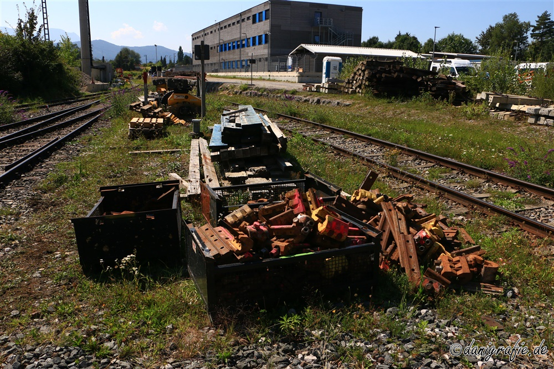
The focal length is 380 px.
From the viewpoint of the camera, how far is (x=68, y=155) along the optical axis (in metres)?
11.3

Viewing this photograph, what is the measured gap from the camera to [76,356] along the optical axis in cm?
322

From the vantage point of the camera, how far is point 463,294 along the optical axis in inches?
161

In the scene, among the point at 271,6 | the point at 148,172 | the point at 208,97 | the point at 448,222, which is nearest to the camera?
the point at 448,222

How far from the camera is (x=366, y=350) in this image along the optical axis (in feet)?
10.8

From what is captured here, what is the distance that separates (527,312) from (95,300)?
4.42 metres

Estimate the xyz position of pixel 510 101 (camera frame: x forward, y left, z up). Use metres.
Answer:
(15.17, -9.28, 3.30)

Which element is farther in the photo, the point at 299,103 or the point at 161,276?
the point at 299,103

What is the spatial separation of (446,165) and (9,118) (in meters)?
18.2

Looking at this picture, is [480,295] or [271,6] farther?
[271,6]

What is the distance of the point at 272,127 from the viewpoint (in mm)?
9562

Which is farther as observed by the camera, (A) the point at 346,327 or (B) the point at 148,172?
(B) the point at 148,172

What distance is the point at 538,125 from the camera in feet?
43.4

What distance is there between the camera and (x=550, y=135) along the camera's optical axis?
11.8 metres

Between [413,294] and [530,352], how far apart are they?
1.11m

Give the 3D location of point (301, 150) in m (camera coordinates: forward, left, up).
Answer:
(10.73, -0.69, 0.97)

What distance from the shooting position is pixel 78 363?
3.16 meters

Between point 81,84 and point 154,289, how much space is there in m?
44.1

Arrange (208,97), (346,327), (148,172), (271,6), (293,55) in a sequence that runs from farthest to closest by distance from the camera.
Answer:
(271,6) → (293,55) → (208,97) → (148,172) → (346,327)

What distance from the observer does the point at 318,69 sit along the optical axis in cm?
4988

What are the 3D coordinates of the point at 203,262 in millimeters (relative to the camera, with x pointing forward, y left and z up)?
(3617, 695, -740)

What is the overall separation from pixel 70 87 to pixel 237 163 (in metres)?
33.8

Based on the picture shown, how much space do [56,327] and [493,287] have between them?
14.7 ft
